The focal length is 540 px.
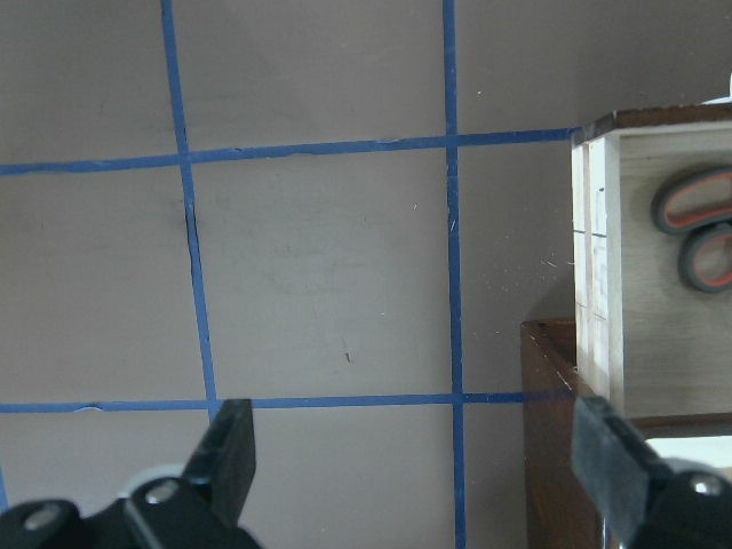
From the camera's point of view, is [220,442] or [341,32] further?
[341,32]

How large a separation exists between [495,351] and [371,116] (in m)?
0.239

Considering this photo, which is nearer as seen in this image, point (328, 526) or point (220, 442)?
point (220, 442)

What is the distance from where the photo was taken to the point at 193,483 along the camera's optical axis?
0.351 ft

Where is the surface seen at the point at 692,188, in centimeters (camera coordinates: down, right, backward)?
(-5.4, 20.1, -33.8)

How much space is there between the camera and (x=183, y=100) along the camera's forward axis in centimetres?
47.0

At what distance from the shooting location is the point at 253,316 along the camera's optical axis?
501mm

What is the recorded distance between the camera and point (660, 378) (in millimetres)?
355

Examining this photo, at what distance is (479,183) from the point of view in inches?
18.36

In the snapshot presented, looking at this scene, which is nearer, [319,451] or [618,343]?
[618,343]

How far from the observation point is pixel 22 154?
48.8cm

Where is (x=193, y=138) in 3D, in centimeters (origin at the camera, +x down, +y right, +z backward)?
(-11.9, -16.1, -47.6)

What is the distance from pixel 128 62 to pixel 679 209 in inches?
17.85

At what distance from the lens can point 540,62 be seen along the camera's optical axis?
44.5 centimetres

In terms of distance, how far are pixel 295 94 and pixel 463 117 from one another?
14.6cm

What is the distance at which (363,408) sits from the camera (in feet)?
1.674

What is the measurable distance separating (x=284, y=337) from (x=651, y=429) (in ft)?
1.019

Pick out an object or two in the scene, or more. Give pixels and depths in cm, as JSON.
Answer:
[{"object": "dark-brown cabinet", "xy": [550, 435], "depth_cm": 39.9}]
